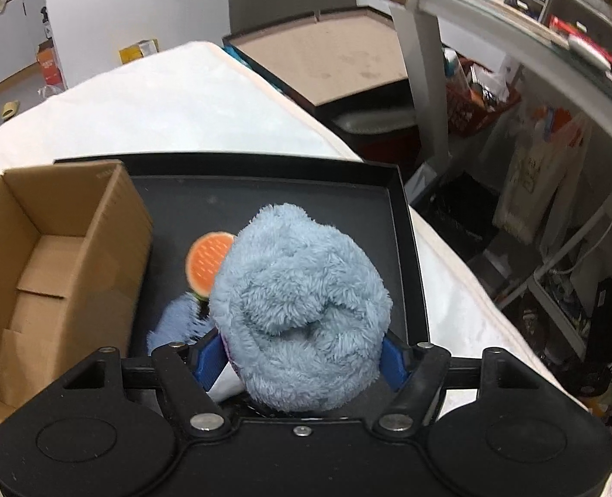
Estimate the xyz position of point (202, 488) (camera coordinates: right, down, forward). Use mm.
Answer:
(-16, 38, 38)

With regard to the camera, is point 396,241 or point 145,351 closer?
point 145,351

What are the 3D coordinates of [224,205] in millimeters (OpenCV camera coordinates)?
(-82, -43, 316)

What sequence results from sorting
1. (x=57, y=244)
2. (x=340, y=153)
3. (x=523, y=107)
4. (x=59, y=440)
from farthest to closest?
(x=523, y=107) > (x=340, y=153) > (x=57, y=244) > (x=59, y=440)

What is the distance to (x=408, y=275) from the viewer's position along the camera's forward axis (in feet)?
0.909

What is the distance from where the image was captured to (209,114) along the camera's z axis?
41.2 centimetres

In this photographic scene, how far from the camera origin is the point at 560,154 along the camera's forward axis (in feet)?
1.298

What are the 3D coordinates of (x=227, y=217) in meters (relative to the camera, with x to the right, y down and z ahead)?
(-0.077, -0.031, 0.308)

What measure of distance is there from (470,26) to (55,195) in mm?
400

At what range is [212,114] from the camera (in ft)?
1.352

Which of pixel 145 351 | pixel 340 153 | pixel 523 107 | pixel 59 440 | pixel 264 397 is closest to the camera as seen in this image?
pixel 59 440

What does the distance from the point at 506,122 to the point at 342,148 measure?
40.3 cm

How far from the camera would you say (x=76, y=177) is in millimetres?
204

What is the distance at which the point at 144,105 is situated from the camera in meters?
0.429

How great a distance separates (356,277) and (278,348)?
37 mm

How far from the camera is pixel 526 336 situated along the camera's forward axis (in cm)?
65.1

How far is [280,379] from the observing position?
10.7 cm

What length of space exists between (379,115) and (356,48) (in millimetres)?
217

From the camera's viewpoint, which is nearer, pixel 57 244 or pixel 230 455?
pixel 230 455

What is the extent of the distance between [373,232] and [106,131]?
1.343 feet

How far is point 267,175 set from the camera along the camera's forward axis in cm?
33.5

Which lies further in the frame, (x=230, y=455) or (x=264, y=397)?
(x=264, y=397)

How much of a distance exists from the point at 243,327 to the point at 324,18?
800 mm
